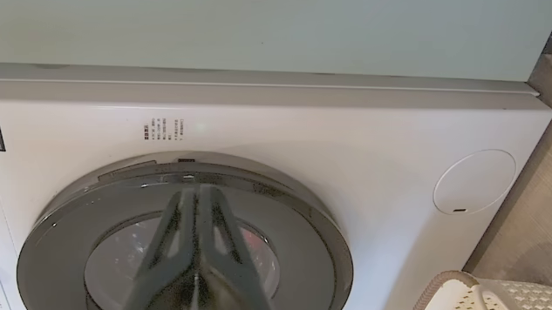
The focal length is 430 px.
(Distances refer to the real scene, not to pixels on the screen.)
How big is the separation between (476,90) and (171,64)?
0.377 metres

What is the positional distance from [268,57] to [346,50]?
85mm

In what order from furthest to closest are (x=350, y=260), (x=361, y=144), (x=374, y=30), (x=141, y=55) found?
1. (x=350, y=260)
2. (x=361, y=144)
3. (x=374, y=30)
4. (x=141, y=55)

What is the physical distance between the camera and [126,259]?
1.961 ft

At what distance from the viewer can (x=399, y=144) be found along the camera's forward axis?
0.564 m

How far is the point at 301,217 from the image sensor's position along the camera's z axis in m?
0.553

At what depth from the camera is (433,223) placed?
2.186 ft

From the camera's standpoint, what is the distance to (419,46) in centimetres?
49.3

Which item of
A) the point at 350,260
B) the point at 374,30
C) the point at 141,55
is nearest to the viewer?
the point at 141,55

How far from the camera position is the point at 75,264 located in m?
0.570

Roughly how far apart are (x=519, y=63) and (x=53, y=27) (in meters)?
0.514

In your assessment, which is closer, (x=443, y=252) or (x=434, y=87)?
(x=434, y=87)

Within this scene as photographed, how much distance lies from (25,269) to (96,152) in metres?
0.208

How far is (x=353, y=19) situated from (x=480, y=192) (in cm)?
33.2

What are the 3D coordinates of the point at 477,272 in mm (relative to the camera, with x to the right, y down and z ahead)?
(311, 184, 748)

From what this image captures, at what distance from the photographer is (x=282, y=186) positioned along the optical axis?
525 millimetres

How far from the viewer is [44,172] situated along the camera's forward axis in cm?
47.7

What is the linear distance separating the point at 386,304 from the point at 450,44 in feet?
1.505

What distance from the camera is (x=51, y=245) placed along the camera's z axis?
52.3cm

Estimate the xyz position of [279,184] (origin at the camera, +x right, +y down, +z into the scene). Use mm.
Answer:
(3, 36, 527)

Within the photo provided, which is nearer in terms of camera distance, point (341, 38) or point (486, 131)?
point (341, 38)

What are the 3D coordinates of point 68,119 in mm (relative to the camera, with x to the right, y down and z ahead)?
(-229, -38, 441)
